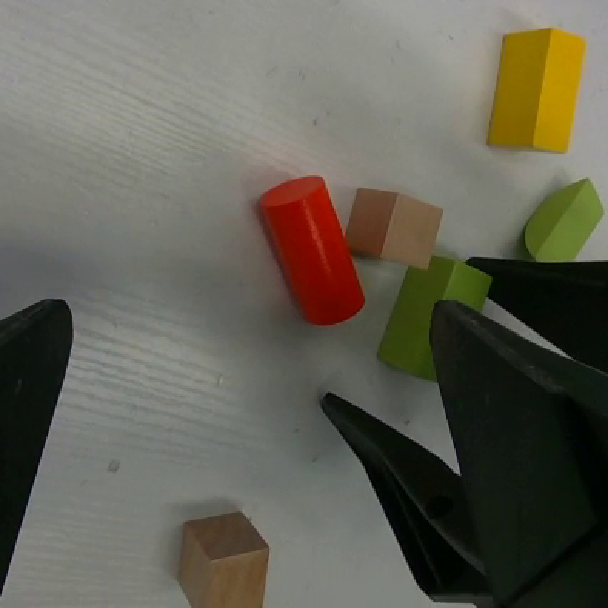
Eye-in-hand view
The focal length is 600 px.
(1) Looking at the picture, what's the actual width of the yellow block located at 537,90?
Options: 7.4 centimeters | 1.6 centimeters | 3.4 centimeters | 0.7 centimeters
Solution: 3.4 centimeters
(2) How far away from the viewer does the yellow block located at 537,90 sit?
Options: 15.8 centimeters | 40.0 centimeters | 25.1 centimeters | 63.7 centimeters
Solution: 25.1 centimeters
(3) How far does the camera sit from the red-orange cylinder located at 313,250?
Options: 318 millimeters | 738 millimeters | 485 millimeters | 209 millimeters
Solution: 209 millimeters
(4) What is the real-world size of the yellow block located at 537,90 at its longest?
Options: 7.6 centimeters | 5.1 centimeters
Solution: 5.1 centimeters
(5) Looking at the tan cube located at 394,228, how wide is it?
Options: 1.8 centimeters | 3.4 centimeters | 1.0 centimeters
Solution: 3.4 centimeters
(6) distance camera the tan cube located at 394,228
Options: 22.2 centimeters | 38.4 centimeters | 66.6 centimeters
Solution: 22.2 centimeters
